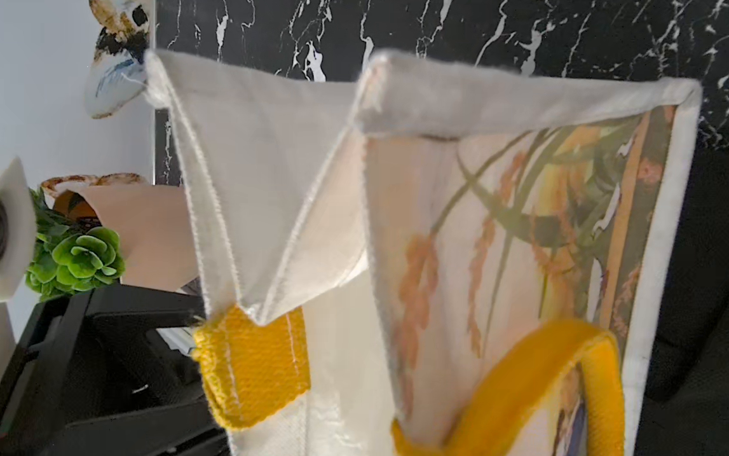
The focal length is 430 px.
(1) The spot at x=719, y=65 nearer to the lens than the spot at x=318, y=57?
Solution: yep
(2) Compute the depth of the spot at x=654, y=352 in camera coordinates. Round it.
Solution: About 10 inches from the camera.
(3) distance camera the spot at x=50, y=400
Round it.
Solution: I'd estimate 5 inches.
